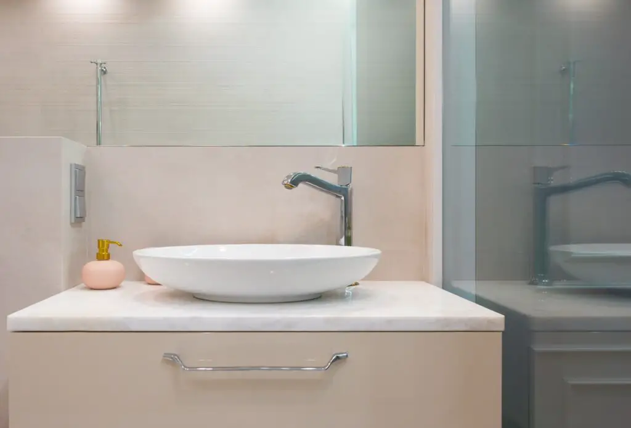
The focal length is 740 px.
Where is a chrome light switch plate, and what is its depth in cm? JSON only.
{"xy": [77, 193], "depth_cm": 189.8}
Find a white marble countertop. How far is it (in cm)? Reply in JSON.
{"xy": [257, 319], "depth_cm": 148.9}
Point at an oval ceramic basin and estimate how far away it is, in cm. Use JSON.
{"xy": [257, 271], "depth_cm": 151.5}
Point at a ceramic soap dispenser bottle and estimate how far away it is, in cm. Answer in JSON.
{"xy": [103, 269], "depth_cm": 180.7}
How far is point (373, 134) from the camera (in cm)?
204.7
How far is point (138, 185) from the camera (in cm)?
200.2
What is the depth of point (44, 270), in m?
1.82
